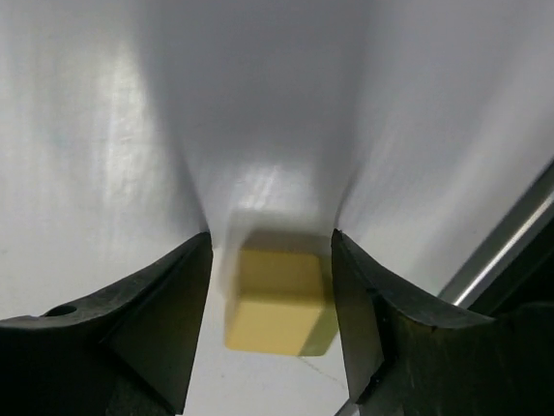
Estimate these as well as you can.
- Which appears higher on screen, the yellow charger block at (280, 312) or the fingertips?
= the fingertips
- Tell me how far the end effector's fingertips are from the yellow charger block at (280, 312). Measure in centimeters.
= 2.7
